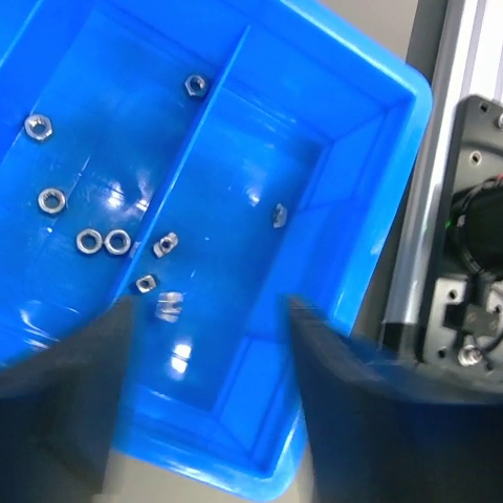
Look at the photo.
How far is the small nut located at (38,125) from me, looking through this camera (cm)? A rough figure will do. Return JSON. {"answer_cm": 22}
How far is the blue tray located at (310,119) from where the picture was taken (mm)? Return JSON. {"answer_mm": 243}
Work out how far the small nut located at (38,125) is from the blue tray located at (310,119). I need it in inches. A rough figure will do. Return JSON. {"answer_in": 6}
